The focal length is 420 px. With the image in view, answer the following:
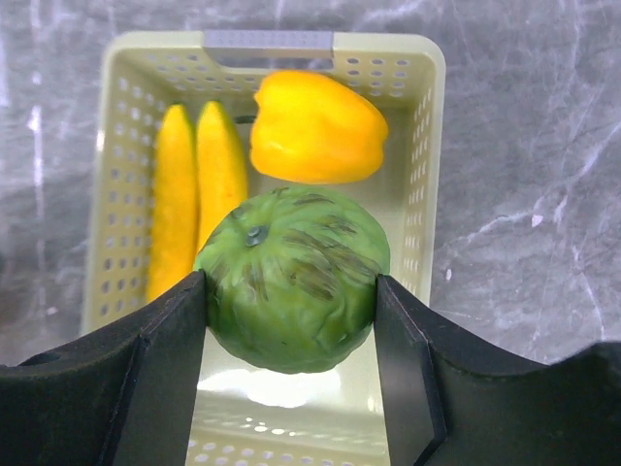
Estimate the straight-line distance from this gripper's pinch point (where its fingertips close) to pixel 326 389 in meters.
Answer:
0.205

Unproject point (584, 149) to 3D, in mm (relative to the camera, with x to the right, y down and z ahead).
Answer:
(200, -60, 303)

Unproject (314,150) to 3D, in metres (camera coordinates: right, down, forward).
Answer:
(0.003, -0.051, 0.264)

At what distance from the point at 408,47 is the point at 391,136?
87mm

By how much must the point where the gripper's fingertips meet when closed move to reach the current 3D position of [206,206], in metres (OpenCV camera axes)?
(-0.070, -0.037, 0.153)

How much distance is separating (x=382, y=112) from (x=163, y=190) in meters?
0.173

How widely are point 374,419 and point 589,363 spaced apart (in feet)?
1.027

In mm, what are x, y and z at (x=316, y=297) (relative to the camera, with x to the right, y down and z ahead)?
(2, 20, 128)

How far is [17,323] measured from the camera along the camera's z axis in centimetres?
36.1

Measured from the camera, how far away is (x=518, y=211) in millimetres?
309

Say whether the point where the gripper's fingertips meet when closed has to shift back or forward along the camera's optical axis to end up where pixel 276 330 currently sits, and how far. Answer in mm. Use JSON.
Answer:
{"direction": "back", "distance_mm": 20}

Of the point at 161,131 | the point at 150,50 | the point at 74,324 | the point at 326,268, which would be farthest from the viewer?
the point at 74,324

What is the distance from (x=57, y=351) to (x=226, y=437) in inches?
11.09

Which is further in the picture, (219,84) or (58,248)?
(58,248)

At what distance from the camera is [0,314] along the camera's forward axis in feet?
1.192

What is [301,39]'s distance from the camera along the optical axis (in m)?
0.248

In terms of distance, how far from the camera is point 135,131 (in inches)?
11.42

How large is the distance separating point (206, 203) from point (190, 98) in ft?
0.315

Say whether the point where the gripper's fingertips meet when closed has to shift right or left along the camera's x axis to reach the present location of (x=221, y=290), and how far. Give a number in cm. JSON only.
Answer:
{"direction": "left", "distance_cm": 2.3}

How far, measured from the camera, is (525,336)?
0.307 metres

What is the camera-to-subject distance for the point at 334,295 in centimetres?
12.9

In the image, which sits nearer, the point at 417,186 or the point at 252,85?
the point at 417,186

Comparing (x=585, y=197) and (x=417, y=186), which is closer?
(x=417, y=186)

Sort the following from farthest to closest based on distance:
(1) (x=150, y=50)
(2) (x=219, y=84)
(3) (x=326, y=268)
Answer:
1. (2) (x=219, y=84)
2. (1) (x=150, y=50)
3. (3) (x=326, y=268)

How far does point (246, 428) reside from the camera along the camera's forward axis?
332mm

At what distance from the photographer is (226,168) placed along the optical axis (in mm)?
294

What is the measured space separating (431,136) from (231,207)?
0.476 ft
